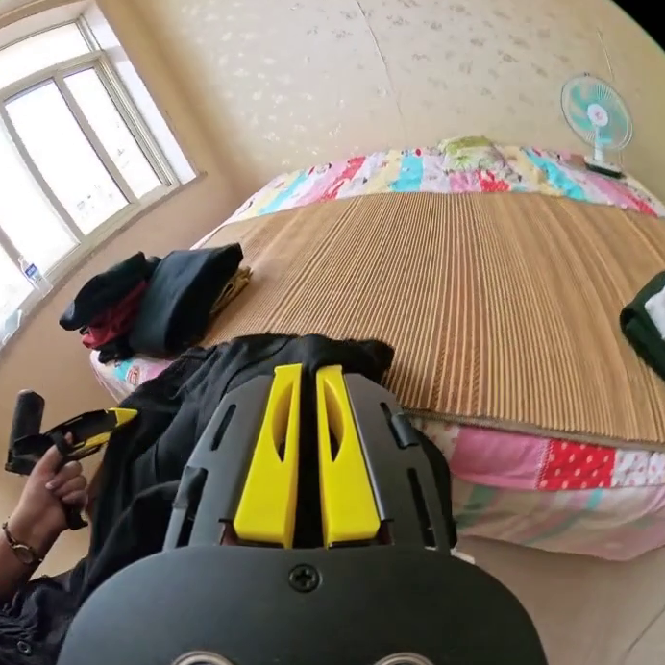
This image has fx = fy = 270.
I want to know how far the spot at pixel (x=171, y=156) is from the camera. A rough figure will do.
about 161 centimeters
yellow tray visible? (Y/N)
N
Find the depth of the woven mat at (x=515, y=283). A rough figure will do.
about 47 centimeters
